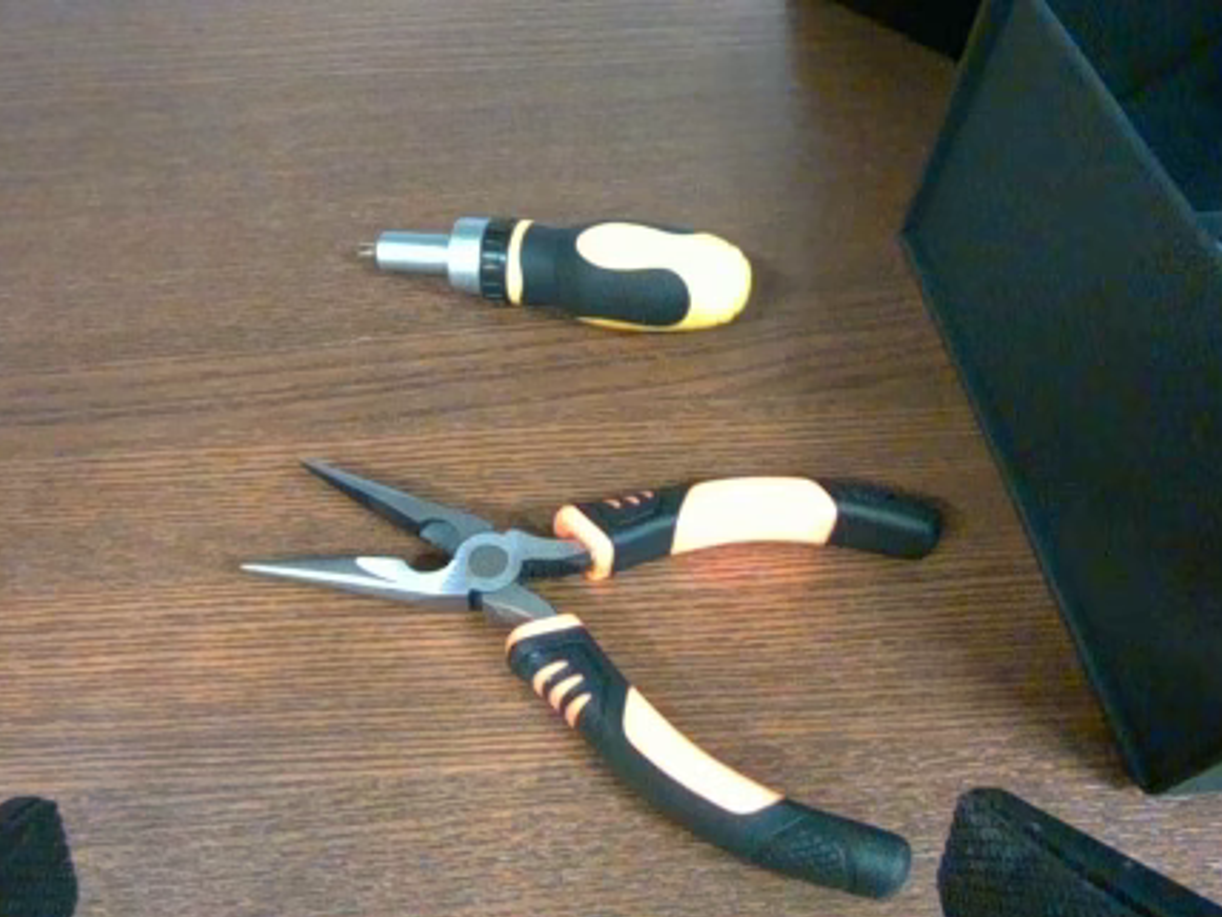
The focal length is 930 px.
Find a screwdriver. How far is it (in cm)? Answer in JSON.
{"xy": [635, 275], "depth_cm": 25.1}
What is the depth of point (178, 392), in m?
0.268
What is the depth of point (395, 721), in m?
0.211
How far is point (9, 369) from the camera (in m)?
0.275
